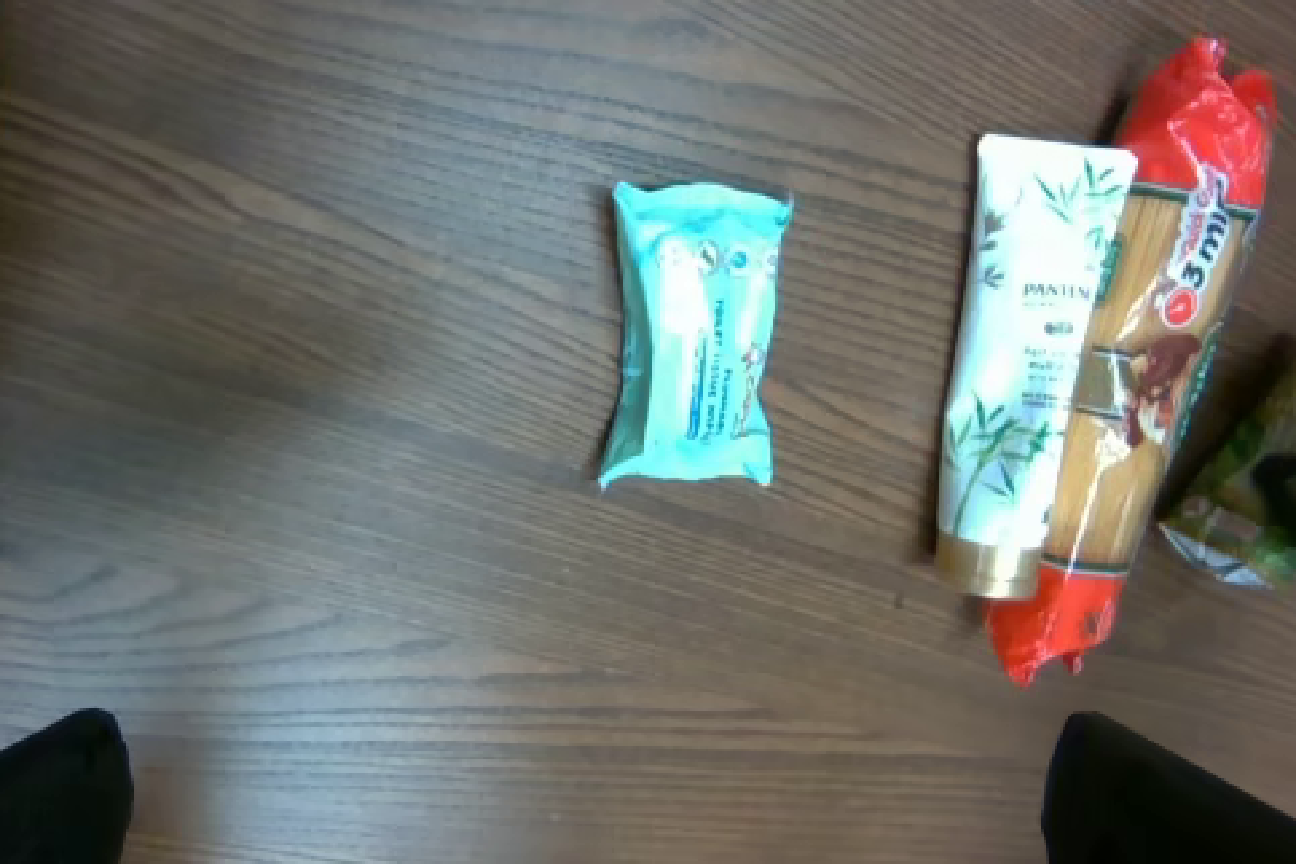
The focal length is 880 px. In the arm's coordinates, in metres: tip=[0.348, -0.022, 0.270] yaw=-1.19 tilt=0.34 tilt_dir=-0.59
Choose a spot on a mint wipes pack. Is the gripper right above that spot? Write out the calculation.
Mint wipes pack: pixel (696, 232)
Spot straight below the gripper: (377, 361)
Error right in the picture ≈ 0.126 m
Error up in the picture ≈ 0.052 m
Picture right, in the arm's axes = (cos(yaw), sin(yaw)) = (cos(-1.19), sin(-1.19)) = (0.372, -0.928)
Picture up, in the arm's axes = (-sin(yaw), cos(yaw)) = (0.928, 0.372)
Move = error right · picture right + error up · picture up = 0.126 · (0.372, -0.928) + 0.052 · (0.928, 0.372) = (0.095, -0.098) m
New position = tip + move = (0.348, -0.022) + (0.095, -0.098) = (0.443, -0.120) m
Distance to move = √(0.095² + (-0.098)²) = 0.136 m
Lined up (within 0.02 m)? 0.136 ≥ 0.02, so no
